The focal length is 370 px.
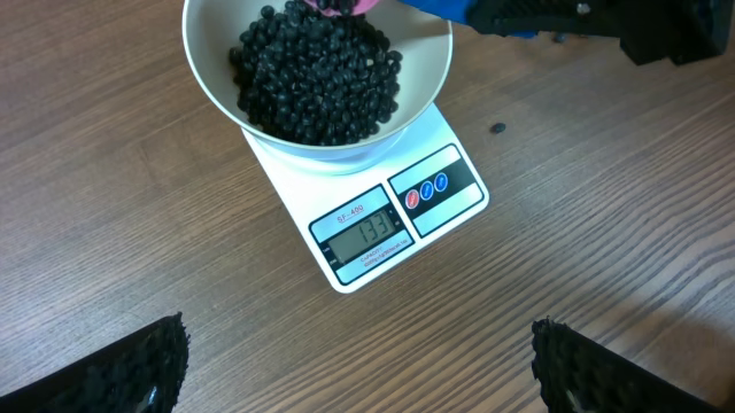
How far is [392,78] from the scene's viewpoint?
29.3cm

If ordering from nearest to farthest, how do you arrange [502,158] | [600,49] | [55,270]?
[55,270] → [502,158] → [600,49]

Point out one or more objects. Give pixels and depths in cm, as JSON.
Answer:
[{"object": "scale", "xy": [395, 224], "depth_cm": 29.8}, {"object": "bowl", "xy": [213, 69], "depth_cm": 24.3}]

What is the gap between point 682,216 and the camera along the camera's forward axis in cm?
35.6

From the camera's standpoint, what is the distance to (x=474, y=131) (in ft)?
1.13

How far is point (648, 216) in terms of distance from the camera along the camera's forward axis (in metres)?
0.35

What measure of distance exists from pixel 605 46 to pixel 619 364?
423 mm

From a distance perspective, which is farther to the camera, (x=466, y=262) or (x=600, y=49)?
(x=600, y=49)

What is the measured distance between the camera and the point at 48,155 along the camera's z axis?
0.29 m

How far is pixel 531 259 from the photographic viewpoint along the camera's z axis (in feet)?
1.07

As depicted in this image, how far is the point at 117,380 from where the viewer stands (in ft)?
0.23

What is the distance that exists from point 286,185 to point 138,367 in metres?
0.22

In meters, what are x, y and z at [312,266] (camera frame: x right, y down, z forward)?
(-0.045, 0.048, 0.301)

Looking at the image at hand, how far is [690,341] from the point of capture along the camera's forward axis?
33.1cm

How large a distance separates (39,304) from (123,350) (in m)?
0.28

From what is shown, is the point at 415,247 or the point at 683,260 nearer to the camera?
the point at 415,247

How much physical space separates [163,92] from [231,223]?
12.9 centimetres

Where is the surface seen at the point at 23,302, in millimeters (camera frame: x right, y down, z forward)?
(-251, 69, 269)
